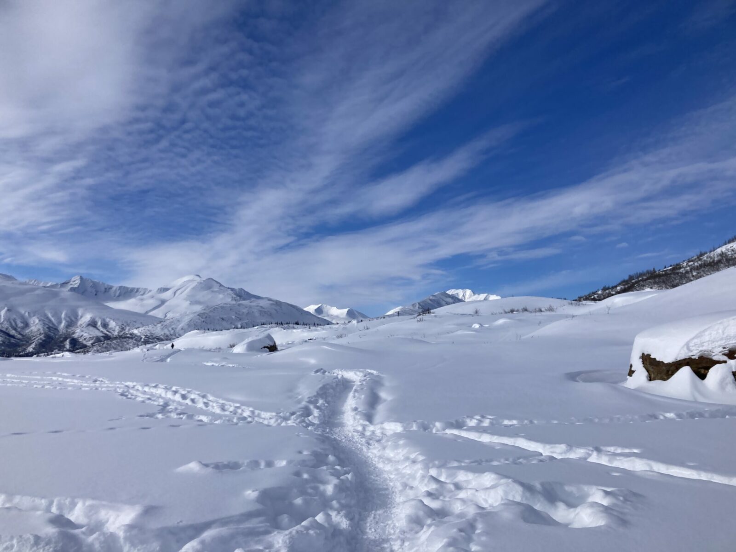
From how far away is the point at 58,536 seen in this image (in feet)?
11.2

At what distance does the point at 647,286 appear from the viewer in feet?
233

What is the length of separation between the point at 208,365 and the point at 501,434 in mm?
13141

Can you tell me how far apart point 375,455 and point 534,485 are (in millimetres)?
2612

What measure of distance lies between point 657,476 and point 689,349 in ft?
17.1

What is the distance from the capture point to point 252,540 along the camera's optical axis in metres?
3.57

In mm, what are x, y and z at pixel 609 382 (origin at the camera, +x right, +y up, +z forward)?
(6124, -2692, 10539)

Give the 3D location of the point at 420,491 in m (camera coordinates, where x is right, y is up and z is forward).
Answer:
(0.61, -2.52, 4.84)

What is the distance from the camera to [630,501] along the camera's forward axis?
390 cm

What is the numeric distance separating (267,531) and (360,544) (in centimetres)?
88

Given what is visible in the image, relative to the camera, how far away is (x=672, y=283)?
66312 millimetres

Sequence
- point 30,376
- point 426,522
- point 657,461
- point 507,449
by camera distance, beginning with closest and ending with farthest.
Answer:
point 426,522 < point 657,461 < point 507,449 < point 30,376

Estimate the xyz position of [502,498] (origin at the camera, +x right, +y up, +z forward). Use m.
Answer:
(1.39, -2.30, 4.28)

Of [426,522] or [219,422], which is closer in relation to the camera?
[426,522]

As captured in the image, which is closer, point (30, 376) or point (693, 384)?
point (693, 384)

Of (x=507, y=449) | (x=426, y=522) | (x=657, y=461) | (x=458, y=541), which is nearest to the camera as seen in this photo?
(x=458, y=541)

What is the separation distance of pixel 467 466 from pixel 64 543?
417cm

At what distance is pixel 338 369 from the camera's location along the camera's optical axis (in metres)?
14.9

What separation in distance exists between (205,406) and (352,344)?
1487 cm

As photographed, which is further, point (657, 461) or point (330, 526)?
point (657, 461)

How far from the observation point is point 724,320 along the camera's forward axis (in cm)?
804

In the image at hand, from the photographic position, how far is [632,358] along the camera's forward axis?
9914 mm

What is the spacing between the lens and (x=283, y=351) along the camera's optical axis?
1994 cm
